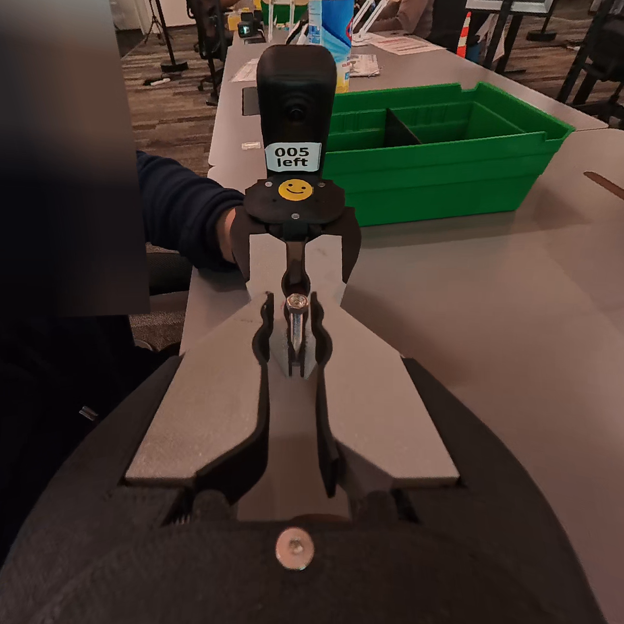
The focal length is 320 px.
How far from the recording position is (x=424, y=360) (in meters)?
0.293

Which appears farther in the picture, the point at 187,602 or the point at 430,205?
the point at 430,205

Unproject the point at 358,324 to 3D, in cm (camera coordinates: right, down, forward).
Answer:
(1.5, 0.5, 11.1)

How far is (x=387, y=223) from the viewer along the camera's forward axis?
44.5 cm

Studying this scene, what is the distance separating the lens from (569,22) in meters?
5.242

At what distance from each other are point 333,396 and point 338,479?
1.9 cm

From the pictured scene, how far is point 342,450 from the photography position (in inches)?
2.70

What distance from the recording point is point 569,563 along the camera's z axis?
53 millimetres

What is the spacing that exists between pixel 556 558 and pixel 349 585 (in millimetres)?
35

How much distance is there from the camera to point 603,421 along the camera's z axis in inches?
10.02

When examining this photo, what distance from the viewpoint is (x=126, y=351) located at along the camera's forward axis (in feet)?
1.156

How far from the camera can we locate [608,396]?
269 millimetres

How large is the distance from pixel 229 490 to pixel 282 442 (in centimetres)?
18.5

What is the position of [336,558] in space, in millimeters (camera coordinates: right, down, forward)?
(4, 37, 47)

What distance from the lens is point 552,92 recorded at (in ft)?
10.735

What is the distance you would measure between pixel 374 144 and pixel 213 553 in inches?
23.66

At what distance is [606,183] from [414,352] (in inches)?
17.94

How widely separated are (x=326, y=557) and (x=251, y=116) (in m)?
0.886

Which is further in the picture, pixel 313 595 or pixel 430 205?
pixel 430 205

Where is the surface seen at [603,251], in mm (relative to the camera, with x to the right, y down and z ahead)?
(334, -67, 398)
